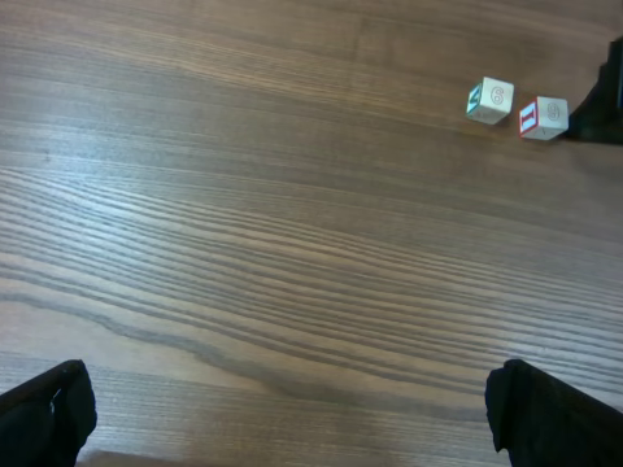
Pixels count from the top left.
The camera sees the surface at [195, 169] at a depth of 37.8 cm.
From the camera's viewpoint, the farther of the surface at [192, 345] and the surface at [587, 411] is the surface at [192, 345].
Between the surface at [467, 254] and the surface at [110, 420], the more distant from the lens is the surface at [467, 254].
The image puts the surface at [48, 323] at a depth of 34.1 cm.
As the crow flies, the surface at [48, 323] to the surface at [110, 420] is 9.6 cm.
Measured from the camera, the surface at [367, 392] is 36.4 cm away.
